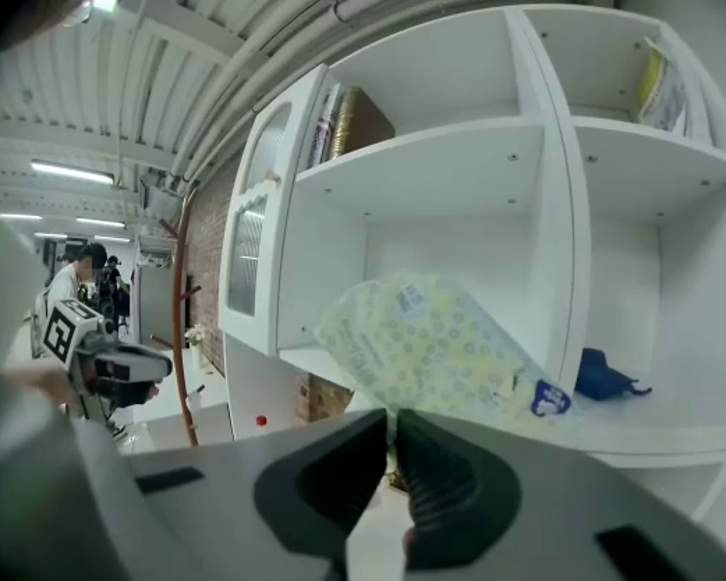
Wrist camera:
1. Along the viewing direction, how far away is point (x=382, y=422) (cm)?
9.2
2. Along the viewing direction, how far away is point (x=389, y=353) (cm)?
10.5
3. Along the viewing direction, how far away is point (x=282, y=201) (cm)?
35.6
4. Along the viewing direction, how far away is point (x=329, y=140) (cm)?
36.9
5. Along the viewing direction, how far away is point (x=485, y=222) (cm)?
38.1
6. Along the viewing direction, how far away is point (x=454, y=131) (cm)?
19.6
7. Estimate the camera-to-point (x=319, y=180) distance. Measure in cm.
35.1
